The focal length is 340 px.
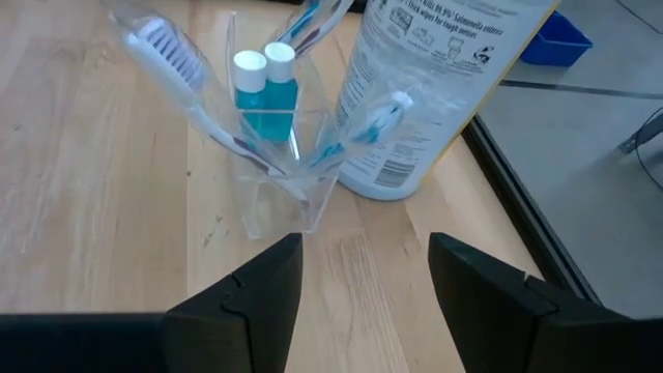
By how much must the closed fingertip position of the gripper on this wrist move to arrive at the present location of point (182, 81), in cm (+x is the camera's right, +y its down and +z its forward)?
(-6.7, -5.8, 1.5)

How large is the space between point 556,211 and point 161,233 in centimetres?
187.0

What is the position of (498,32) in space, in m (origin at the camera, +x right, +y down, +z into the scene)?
(0.087, -0.082, 0.175)

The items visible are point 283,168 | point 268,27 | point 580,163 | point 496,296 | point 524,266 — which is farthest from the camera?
point 580,163

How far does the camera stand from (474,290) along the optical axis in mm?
78

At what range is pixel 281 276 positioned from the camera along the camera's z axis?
0.078 meters

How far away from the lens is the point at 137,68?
1.087ft

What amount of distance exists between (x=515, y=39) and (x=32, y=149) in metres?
0.341

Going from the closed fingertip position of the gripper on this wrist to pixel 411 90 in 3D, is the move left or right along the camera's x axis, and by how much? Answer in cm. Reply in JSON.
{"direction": "right", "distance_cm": 3.9}

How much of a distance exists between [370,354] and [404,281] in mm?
63

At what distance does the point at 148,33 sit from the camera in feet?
0.362

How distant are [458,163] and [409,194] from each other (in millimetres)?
90

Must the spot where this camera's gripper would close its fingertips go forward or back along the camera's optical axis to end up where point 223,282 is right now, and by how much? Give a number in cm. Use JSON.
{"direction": "back", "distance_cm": 3.9}

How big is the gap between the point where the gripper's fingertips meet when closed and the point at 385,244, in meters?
0.178

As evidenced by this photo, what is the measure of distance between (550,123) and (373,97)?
92.80 inches

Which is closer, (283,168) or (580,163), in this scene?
(283,168)

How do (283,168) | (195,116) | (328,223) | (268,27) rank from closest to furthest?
(195,116) < (283,168) < (328,223) < (268,27)

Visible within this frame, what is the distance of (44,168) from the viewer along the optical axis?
247 mm

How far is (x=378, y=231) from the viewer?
0.287 meters

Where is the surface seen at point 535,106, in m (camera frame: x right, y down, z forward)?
(1.339, -0.545, 2.206)

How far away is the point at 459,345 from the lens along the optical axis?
0.086m

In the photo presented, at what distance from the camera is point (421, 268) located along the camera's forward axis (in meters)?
0.276

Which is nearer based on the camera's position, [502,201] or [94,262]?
[94,262]

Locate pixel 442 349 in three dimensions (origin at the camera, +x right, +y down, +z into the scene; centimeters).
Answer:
(7.9, 11.7, 24.1)

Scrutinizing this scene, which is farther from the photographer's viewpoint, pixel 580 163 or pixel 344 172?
pixel 580 163

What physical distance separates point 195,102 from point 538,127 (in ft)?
7.763

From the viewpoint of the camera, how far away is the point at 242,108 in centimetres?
25.1
